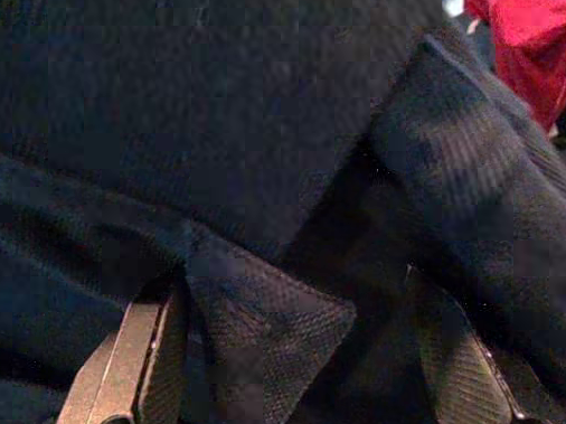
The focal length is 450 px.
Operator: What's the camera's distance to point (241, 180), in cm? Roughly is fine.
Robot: About 7 centimetres from the camera.
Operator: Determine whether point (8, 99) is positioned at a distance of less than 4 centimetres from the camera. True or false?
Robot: False.
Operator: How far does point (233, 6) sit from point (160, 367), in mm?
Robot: About 57 millimetres, straight-line.
